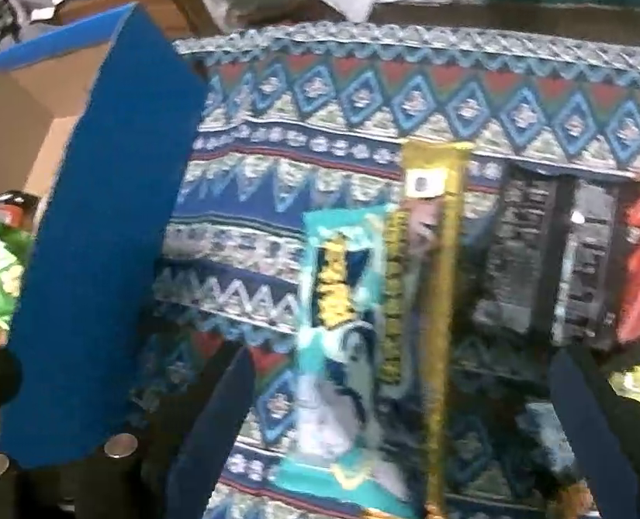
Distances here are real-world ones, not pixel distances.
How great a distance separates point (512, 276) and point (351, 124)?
14.7cm

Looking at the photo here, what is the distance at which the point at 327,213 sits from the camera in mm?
286

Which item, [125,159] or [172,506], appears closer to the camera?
[172,506]

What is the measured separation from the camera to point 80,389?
257mm

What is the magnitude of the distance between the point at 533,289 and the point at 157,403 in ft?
0.76

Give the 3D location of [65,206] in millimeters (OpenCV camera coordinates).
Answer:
(-143, -27, 240)

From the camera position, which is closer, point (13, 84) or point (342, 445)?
point (342, 445)

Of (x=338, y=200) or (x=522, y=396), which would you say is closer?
(x=522, y=396)

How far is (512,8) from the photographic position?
1.245 ft

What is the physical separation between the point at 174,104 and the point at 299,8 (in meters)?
0.54

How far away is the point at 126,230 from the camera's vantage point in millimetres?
294

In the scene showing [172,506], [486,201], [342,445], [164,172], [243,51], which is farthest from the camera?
[243,51]

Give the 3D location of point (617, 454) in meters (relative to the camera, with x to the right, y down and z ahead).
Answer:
(0.050, 0.036, 0.067)

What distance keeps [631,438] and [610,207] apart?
0.19m

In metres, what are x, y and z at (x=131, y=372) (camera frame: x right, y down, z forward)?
(-0.131, 0.077, 0.305)

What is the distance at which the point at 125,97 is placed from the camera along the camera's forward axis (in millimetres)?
276

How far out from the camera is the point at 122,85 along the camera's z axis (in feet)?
0.89

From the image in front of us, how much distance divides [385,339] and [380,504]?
84mm

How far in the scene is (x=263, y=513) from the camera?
9.71 inches

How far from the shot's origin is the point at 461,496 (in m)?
0.23

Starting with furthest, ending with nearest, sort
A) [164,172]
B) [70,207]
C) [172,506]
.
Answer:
[164,172]
[70,207]
[172,506]

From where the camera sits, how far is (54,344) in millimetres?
237
